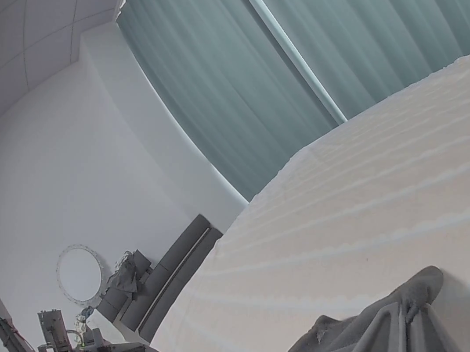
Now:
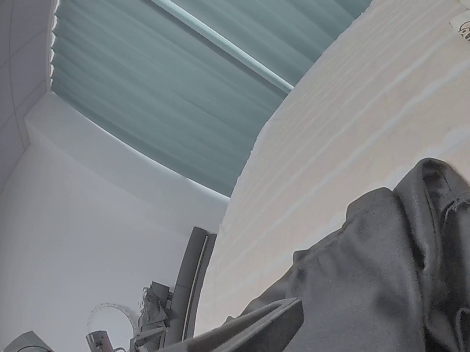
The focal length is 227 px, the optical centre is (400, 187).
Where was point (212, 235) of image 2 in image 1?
[215, 231]
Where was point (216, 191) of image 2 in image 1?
[236, 189]
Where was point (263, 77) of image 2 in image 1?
[318, 98]
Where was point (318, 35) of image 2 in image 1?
[388, 74]
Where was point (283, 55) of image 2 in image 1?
[345, 82]
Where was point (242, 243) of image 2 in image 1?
[221, 317]
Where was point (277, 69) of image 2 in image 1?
[335, 94]
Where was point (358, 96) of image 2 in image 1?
[450, 236]
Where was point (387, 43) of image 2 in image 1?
out of view
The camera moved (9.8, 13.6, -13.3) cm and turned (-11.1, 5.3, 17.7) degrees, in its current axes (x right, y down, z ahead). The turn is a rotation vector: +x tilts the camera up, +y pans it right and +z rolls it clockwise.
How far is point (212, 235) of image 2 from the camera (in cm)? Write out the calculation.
In image 1: (215, 231)
Lens distortion: too large to triangulate
Depth ≈ 186.0 cm
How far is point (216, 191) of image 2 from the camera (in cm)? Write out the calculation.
In image 1: (236, 189)
Lens distortion: too large to triangulate
Depth ≈ 210.1 cm
